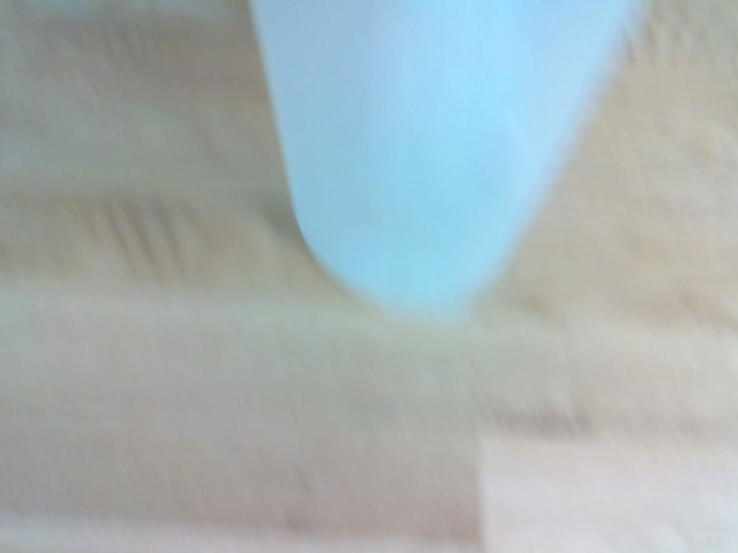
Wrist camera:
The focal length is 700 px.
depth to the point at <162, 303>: 337 mm
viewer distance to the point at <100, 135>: 366 mm
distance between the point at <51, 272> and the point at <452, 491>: 215 mm
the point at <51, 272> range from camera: 341 mm
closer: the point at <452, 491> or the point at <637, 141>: the point at <452, 491>
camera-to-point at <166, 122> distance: 373 mm
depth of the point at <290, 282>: 342 mm
